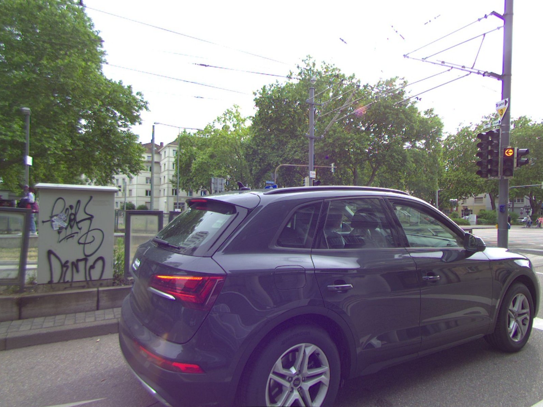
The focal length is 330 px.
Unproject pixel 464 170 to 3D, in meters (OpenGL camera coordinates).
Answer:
(43.15, 7.03, -73.48)

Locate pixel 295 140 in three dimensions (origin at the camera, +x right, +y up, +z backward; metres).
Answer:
(3.23, 8.00, -44.02)

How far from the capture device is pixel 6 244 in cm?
1075

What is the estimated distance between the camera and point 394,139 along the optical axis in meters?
36.4

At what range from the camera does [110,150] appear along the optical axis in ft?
102

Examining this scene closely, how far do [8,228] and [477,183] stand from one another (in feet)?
282

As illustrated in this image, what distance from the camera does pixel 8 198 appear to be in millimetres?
53745

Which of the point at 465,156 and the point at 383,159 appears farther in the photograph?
the point at 465,156

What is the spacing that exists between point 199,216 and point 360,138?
3492 cm

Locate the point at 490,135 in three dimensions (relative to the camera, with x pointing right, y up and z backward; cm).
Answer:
(640, 191, -959)

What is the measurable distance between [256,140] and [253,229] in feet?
145

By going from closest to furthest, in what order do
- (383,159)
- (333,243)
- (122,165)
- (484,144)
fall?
(333,243) → (484,144) → (122,165) → (383,159)

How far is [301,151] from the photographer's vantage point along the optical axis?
4238 centimetres

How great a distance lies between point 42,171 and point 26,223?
49529 mm

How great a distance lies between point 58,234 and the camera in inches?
161

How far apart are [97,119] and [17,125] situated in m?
7.32

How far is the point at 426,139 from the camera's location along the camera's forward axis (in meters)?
42.2

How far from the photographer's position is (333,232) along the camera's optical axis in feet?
12.0

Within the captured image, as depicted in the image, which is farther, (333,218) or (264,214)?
(333,218)

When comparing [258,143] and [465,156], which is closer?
[258,143]

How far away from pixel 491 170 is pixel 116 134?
3076 cm

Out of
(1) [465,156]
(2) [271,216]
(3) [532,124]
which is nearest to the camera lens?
(2) [271,216]

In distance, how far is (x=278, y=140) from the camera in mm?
46774
